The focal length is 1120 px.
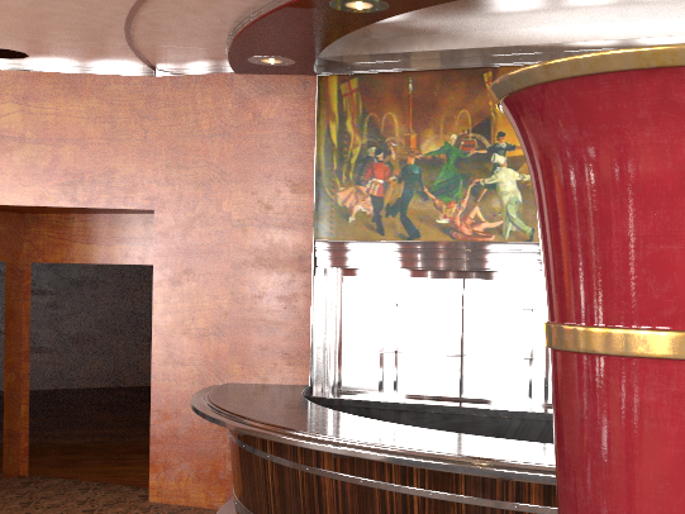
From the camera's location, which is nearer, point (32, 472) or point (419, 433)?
point (419, 433)

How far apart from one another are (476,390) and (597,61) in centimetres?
810

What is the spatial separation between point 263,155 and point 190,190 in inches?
27.6

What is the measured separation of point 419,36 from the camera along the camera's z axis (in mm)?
8785

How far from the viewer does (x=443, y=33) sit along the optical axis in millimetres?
8691

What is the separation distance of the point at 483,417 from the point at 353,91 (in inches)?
110

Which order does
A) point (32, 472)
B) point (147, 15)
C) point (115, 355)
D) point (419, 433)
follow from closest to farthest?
point (419, 433)
point (147, 15)
point (32, 472)
point (115, 355)

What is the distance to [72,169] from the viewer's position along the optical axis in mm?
9530

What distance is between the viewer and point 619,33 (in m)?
8.10

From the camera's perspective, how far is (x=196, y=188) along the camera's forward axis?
9.36 m

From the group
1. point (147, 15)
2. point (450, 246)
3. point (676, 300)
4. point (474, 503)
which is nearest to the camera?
point (676, 300)

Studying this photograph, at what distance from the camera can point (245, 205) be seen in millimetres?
9200

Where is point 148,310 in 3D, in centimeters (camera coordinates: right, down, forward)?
(-350, 99, 2063)

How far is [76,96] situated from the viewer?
9.55 m

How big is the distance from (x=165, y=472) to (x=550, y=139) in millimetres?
8896

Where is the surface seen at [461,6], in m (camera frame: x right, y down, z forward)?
(0.83, -1.73, 7.86)

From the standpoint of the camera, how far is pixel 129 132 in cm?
954

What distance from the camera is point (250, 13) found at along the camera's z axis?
7.44m

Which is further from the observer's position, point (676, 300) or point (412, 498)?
point (412, 498)

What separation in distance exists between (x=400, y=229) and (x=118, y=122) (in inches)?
101

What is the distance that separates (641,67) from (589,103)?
0.18 ft

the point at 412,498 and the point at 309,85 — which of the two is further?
the point at 309,85

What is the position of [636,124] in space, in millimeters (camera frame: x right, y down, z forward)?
(211, -95, 803)
